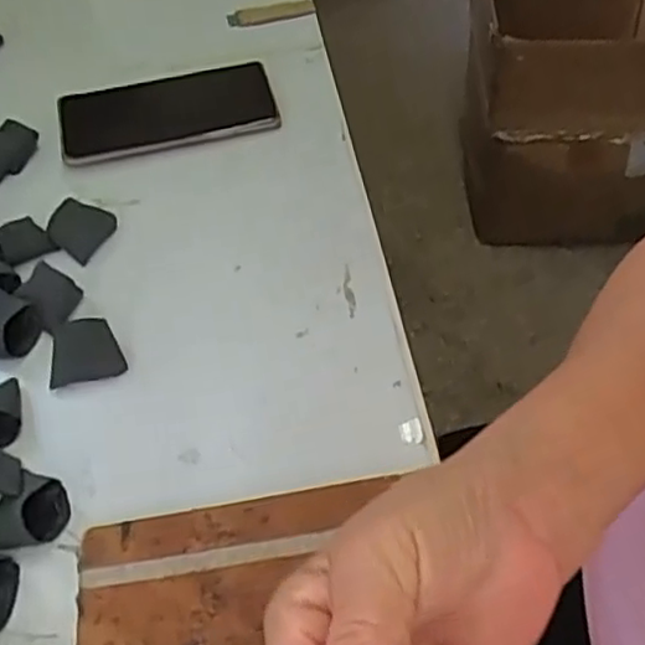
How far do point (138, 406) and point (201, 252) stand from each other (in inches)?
4.39

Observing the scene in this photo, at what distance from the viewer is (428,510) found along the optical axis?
238 mm

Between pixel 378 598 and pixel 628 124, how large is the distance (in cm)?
119.8

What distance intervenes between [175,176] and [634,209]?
101.9cm

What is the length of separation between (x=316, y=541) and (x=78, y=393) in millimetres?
181

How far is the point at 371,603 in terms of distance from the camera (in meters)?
0.21

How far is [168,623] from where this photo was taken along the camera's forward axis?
379mm

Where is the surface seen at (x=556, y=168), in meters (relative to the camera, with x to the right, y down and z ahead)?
(0.392, -0.259, 1.315)

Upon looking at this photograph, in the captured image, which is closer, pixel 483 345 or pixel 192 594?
pixel 192 594

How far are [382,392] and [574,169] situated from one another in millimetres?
985

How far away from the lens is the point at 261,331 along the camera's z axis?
0.50 meters

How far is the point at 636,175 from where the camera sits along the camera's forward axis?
4.326ft

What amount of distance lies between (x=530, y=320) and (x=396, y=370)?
0.97m

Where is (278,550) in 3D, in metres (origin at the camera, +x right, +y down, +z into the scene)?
(-0.021, 0.110, 0.395)

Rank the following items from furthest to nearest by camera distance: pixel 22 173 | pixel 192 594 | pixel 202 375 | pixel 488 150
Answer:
pixel 488 150 > pixel 22 173 > pixel 202 375 > pixel 192 594

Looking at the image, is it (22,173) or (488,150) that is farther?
(488,150)

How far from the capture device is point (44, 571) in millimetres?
409

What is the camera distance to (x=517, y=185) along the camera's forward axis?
1348mm

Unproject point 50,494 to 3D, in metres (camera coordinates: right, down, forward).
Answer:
(-0.139, 0.087, 0.419)

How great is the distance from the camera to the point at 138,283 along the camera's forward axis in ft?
1.72

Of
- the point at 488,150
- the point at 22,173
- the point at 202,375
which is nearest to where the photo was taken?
the point at 202,375

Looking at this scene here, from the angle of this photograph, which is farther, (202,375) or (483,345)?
(483,345)

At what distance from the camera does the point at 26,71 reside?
2.221 ft
